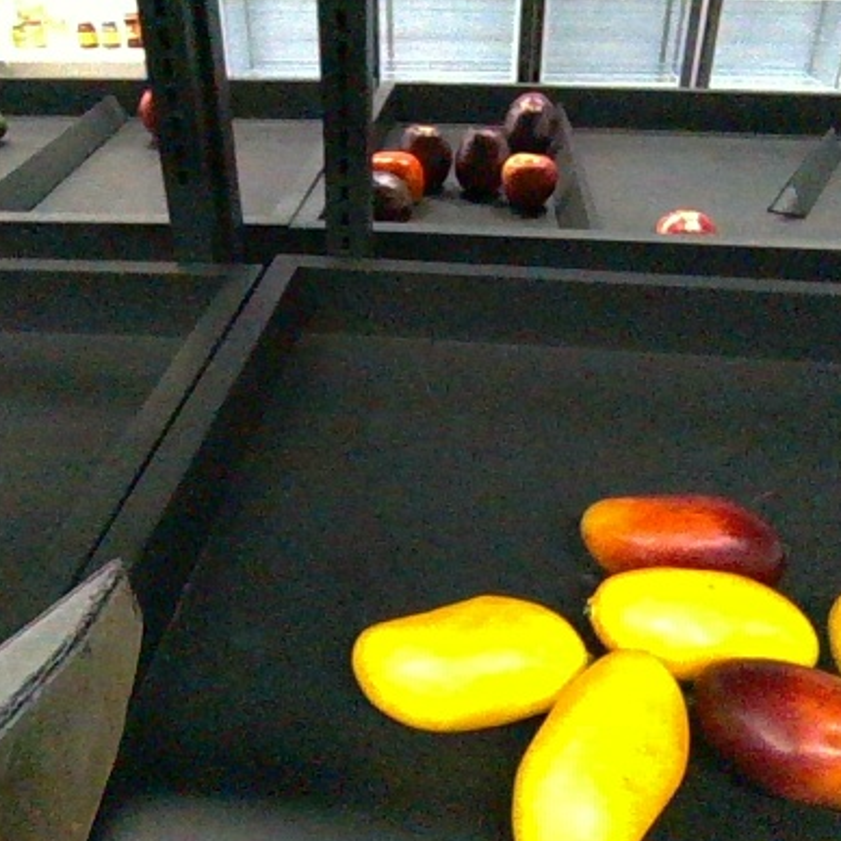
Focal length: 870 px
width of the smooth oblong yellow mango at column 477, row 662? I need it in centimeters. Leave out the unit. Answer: 6.6
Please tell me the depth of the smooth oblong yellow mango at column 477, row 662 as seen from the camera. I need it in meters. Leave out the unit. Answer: 0.451
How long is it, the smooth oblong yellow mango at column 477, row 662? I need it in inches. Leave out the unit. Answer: 4.8
